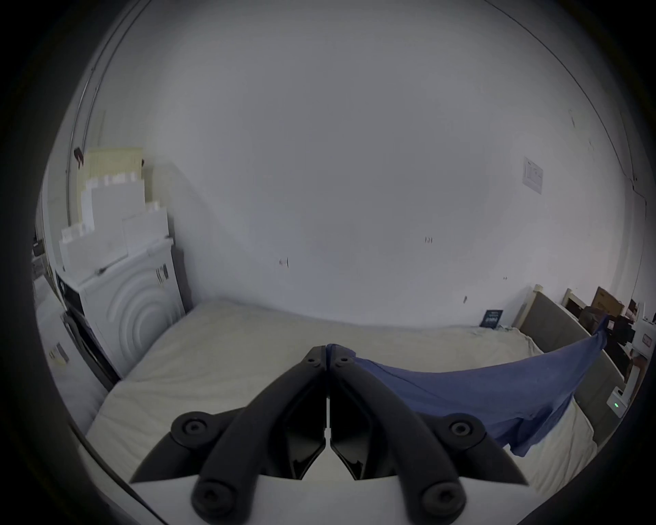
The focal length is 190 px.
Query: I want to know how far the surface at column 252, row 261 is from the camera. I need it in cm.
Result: 89.9cm
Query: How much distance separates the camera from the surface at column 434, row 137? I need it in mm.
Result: 631mm
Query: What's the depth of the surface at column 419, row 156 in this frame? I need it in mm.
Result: 672mm
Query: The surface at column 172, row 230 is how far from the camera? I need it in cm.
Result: 87.2cm
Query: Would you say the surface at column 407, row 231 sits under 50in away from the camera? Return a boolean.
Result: true
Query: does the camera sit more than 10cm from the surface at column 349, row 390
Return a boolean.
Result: false
